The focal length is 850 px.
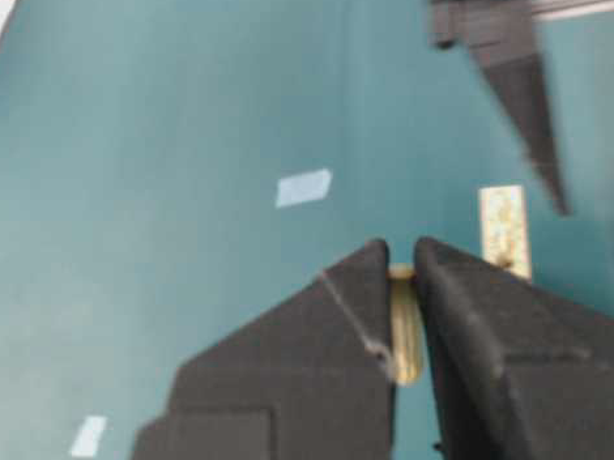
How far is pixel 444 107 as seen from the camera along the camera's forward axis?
43.4cm

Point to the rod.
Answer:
(405, 333)

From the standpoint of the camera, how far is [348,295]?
111mm

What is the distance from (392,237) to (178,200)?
0.385ft

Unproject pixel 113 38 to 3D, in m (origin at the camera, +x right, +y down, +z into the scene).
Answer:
(-0.123, -0.122, 0.545)

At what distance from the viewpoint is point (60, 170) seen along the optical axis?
475 millimetres

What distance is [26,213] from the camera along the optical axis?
0.460 m

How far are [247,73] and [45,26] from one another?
0.170m

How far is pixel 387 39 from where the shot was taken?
480 millimetres

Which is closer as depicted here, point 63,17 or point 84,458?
point 84,458

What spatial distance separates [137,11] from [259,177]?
191 mm

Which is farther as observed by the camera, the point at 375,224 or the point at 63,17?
the point at 63,17

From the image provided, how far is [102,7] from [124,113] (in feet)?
0.382

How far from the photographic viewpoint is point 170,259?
1.354 ft

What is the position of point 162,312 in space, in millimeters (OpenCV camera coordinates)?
(-66, 38, 393)

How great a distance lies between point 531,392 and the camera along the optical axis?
0.266ft

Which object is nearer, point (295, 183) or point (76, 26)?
point (295, 183)

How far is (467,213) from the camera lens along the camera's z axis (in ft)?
1.268
